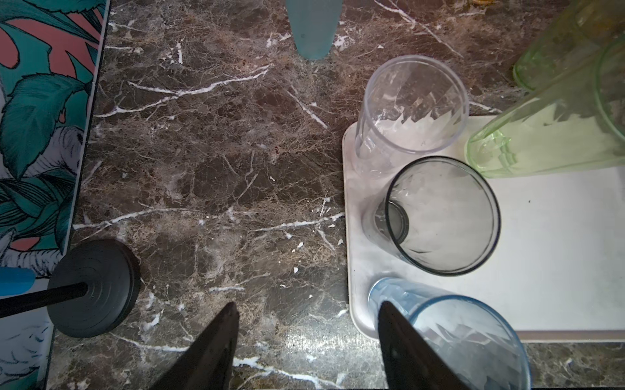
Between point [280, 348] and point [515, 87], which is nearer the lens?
point [280, 348]
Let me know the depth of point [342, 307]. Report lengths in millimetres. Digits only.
282
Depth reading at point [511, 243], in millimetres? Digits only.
286
